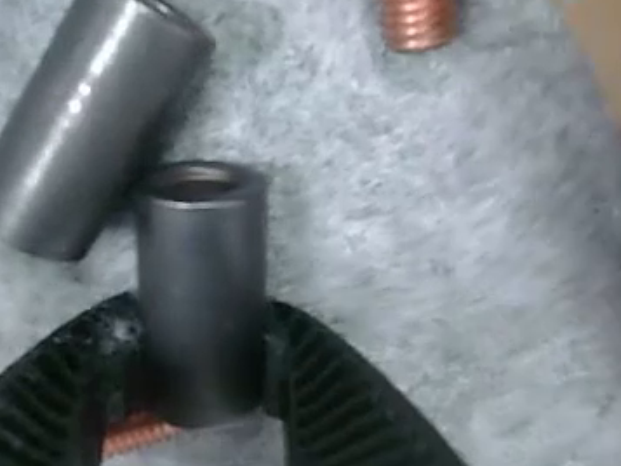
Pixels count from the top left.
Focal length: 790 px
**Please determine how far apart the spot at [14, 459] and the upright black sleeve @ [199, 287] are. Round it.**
3 centimetres

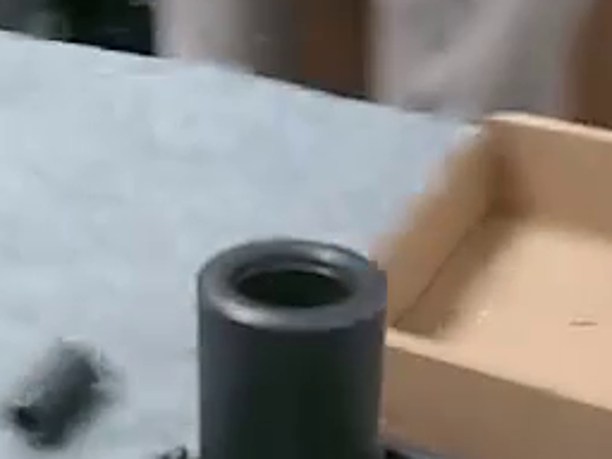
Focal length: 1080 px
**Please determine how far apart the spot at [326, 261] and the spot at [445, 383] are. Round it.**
20 centimetres

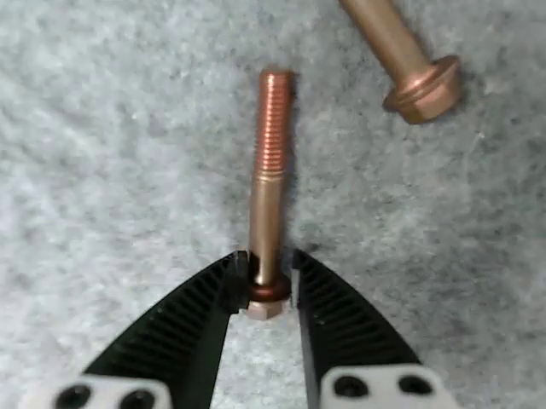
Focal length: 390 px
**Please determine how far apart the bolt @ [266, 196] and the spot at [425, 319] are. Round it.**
8 centimetres

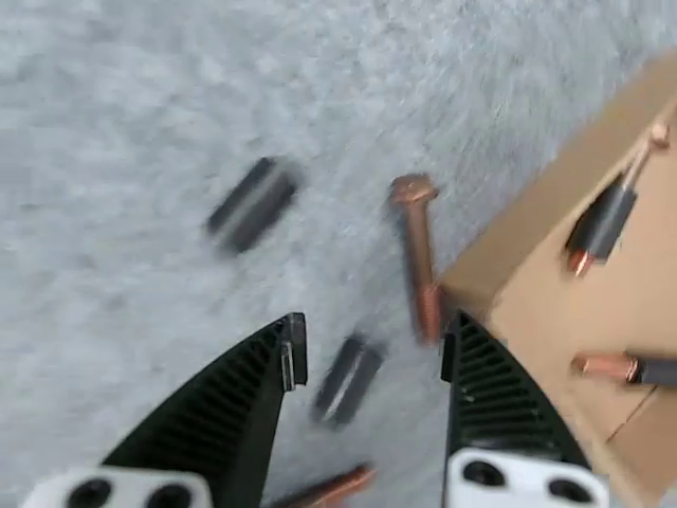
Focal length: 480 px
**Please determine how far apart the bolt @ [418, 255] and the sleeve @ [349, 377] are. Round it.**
6 centimetres

